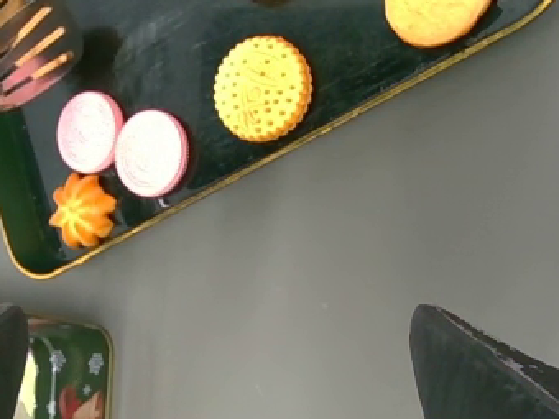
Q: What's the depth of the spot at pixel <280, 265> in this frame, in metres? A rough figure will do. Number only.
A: 0.30
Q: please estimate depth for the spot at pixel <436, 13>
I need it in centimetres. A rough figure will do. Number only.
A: 26
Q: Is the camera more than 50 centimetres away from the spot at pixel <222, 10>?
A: no
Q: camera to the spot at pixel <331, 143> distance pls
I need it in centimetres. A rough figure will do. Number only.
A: 30
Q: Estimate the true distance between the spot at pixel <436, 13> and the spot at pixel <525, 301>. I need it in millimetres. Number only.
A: 119
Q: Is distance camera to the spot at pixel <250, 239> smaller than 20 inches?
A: yes
